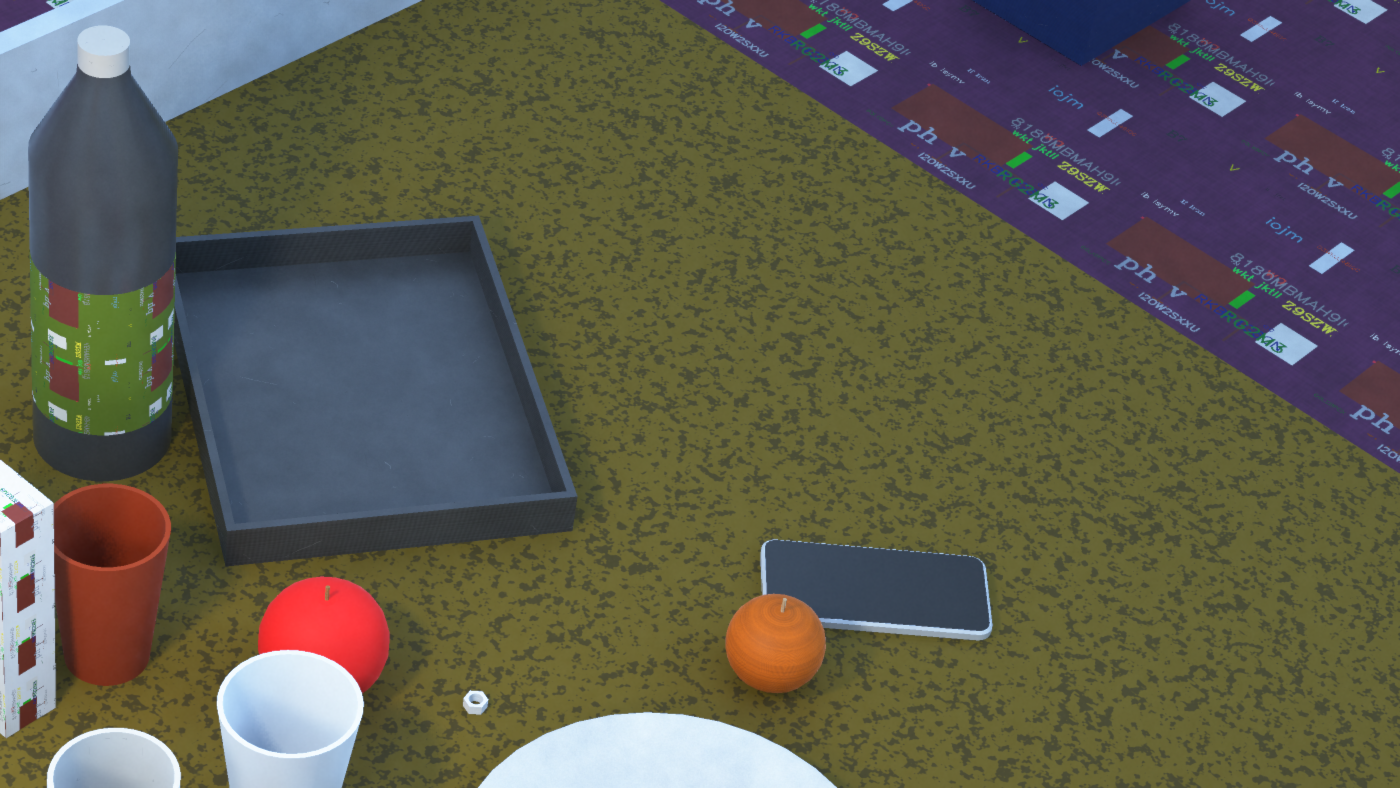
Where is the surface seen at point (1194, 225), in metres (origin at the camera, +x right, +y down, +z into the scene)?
(0.554, -0.189, 3.444)

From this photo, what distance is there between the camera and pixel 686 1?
3.643 m

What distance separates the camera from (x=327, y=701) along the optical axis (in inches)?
68.85

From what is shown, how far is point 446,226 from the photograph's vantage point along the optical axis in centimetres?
214.7

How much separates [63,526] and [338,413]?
27.5 cm

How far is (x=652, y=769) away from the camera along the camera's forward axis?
1.819 m

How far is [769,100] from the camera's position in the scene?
7.735 feet

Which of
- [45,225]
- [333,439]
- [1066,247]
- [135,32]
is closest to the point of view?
[45,225]

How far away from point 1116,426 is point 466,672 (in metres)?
0.519

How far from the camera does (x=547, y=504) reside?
6.409ft

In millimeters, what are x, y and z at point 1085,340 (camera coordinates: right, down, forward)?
(275, -38, 2190)

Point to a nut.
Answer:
(475, 707)

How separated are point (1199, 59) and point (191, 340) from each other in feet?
6.299

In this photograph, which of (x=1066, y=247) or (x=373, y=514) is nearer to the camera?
(x=373, y=514)

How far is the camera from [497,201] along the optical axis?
2.221m

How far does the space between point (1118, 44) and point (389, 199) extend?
168.0cm

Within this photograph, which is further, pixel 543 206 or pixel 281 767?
pixel 543 206

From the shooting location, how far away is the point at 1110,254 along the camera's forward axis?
11.101ft

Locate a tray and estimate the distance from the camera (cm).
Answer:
(362, 391), 204.5 cm
